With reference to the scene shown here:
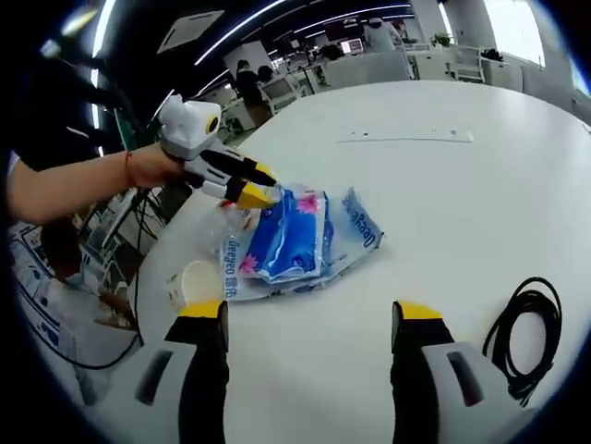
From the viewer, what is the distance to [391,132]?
0.357m

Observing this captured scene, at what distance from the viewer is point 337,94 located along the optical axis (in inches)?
29.50

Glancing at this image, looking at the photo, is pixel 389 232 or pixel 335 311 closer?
pixel 335 311

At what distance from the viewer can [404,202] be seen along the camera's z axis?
0.232 meters

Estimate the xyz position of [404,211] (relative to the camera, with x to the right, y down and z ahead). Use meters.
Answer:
(0.125, -0.006, 0.222)

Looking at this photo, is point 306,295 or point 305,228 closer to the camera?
point 306,295

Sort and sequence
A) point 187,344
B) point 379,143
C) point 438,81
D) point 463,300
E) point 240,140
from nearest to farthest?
point 187,344 → point 463,300 → point 379,143 → point 438,81 → point 240,140

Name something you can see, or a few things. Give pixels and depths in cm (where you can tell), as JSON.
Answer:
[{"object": "bag", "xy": [291, 240], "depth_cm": 22.1}, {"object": "black cable", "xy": [522, 324]}]

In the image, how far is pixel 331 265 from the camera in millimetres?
199

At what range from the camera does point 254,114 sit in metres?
3.273

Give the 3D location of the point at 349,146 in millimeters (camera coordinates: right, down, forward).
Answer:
(91, -142, 376)

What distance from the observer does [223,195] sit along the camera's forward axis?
0.231 meters

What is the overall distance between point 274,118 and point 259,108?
279.2 centimetres

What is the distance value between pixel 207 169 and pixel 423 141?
366 mm

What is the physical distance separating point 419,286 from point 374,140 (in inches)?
12.00

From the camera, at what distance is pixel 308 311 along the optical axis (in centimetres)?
18.6

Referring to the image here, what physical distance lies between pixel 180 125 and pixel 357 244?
0.818 feet

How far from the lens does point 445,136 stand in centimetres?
28.7
